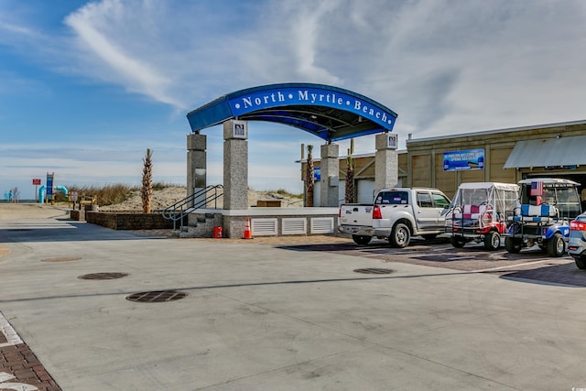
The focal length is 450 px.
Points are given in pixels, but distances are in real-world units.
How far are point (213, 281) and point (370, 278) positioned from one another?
3234 mm

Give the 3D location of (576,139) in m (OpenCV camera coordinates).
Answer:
(16.85, -3.32, 27.05)

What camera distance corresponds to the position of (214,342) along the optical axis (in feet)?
17.1

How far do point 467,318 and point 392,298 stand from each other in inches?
58.4

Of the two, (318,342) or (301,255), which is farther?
(301,255)

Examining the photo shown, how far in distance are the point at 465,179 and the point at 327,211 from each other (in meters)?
16.4

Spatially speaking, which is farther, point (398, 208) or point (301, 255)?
point (398, 208)

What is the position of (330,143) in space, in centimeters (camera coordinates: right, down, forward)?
(206, -284, 2472)

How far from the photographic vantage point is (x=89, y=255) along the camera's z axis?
1277cm

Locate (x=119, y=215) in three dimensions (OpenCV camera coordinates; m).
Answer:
(-8.40, 0.98, 22.03)

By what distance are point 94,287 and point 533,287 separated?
27.3ft

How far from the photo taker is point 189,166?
2152 centimetres

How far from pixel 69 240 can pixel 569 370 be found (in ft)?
54.3

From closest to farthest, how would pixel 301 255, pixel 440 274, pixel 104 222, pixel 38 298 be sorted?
1. pixel 38 298
2. pixel 440 274
3. pixel 301 255
4. pixel 104 222

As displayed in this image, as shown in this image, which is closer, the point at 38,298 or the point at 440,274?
the point at 38,298

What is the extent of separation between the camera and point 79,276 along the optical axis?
940cm

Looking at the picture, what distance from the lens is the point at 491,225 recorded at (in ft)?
48.8

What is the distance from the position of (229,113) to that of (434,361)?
14.9 m

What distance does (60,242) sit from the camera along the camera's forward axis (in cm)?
1617

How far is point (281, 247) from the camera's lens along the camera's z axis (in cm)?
1539

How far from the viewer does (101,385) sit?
4.04 meters

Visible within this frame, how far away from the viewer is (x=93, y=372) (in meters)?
4.36

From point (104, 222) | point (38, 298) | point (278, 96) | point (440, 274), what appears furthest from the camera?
point (104, 222)
